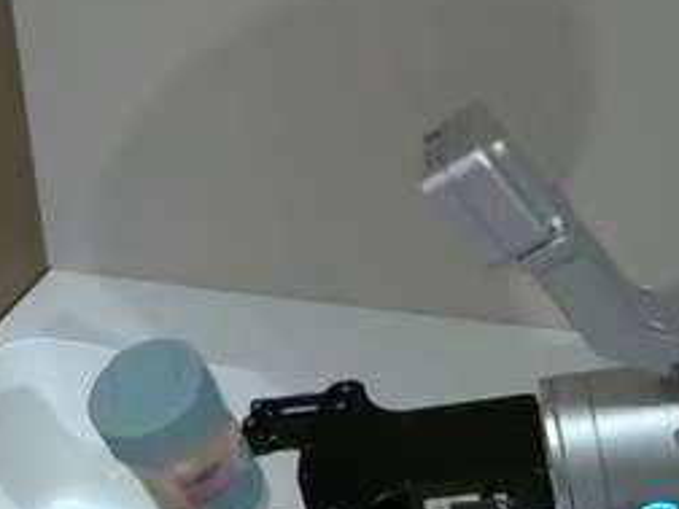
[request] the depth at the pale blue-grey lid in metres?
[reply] 0.404 meters.
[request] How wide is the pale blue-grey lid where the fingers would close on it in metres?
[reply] 0.047 meters.
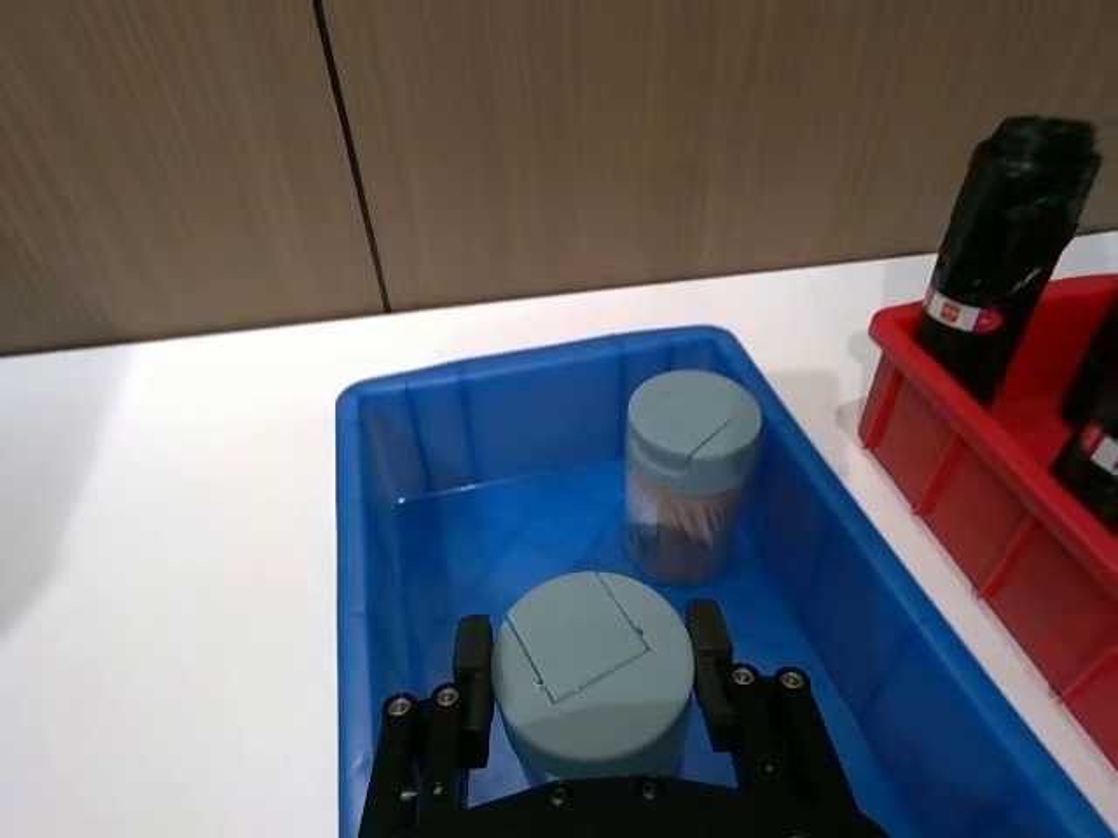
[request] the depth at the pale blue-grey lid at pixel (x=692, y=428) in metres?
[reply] 0.244 meters.
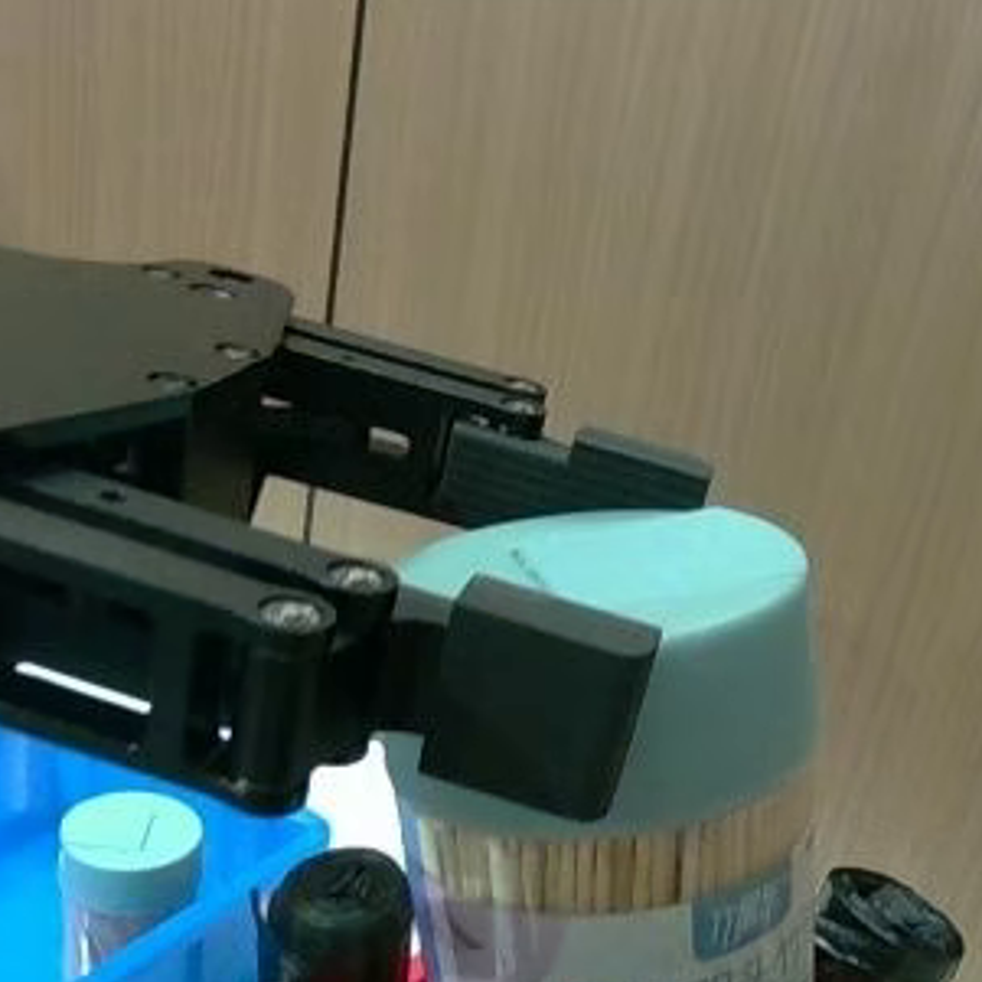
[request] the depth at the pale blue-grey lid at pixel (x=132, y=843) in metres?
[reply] 0.462 meters.
